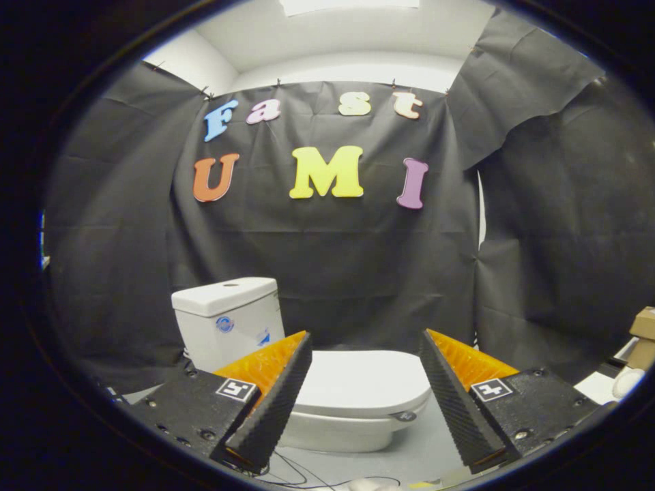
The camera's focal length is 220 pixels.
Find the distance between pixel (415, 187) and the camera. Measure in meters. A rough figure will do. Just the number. 1.06
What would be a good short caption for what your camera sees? A two-fingered gripper faces a white toilet in front of black drapes decorated with colourful letters.
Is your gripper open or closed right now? My gripper is open, with a wide gap between its two fingers.
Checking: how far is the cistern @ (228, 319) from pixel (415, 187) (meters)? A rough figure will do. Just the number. 1.08
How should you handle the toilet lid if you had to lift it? Grip the edge and lift slowly.
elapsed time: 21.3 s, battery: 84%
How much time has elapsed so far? 21.3 seconds have elapsed.
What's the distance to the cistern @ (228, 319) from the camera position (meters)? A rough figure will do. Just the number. 0.45
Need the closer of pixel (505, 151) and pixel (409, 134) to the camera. pixel (505, 151)
